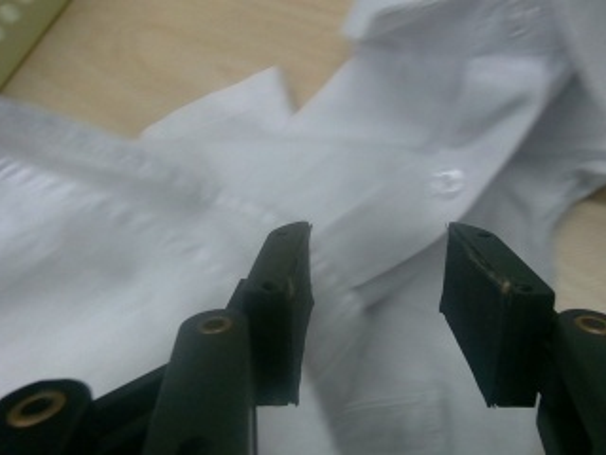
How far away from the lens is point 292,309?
7.7cm

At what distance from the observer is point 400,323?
0.162 metres

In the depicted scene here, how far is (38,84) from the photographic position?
27.2cm

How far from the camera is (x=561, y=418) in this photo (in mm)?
61

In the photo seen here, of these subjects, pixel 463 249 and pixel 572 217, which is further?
pixel 572 217

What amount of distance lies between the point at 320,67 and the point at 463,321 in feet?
0.530

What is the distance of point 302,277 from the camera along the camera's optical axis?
9.0 centimetres

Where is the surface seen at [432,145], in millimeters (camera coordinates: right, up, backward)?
(54, 34, -168)

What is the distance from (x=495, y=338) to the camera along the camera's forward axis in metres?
0.072

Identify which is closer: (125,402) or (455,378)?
(125,402)

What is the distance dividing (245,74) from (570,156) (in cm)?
16.3

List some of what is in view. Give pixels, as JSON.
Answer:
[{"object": "shirt", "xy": [129, 218]}]

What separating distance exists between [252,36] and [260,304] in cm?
19.6

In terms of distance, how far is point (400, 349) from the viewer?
159 mm

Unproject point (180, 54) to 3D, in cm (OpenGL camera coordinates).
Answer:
(-6.9, 9.9, -24.2)

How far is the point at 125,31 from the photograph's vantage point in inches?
10.31

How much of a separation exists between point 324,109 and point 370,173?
0.135 ft
